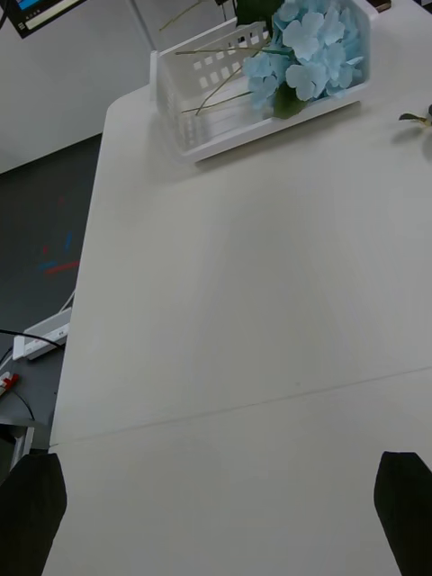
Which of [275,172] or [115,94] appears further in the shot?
[115,94]

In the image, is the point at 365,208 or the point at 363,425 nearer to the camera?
the point at 363,425

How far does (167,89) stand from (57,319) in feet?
3.930

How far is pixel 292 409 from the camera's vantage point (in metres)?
0.367

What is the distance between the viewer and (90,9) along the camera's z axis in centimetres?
191.5

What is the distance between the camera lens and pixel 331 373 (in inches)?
14.65

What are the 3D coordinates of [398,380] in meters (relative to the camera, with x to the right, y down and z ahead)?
(0.184, 0.090, 0.347)

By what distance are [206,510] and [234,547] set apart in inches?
1.57

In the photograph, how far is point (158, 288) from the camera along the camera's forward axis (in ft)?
1.720

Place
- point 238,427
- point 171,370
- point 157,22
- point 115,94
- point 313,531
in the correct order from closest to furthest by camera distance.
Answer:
point 313,531 → point 238,427 → point 171,370 → point 157,22 → point 115,94

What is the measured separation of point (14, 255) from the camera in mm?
2123

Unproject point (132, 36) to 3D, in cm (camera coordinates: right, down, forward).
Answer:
(-45.5, -146.4, 202.4)

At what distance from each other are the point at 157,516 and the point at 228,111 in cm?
68.7

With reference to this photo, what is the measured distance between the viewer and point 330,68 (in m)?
0.525

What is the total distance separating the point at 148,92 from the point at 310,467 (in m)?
0.939

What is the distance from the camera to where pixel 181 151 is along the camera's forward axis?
2.036 feet

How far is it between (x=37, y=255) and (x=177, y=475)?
1.971m

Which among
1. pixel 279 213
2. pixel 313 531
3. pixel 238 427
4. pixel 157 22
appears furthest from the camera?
pixel 157 22

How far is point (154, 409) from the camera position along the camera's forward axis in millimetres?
421

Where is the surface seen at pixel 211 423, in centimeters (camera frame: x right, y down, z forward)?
(0.1, 14.8, 38.8)

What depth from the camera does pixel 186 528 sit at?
340 mm

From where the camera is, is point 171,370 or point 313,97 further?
point 313,97

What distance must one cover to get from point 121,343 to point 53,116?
99.13 inches
